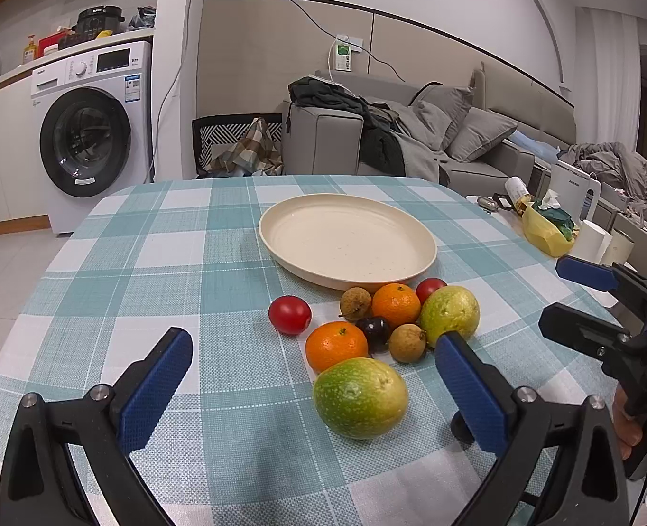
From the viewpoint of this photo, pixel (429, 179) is 111.6 cm away.
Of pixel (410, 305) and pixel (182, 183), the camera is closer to pixel (410, 305).
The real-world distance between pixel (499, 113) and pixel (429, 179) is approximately 139.4 cm.
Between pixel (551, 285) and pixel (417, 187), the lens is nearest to pixel (551, 285).
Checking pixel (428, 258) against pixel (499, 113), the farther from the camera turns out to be pixel (499, 113).
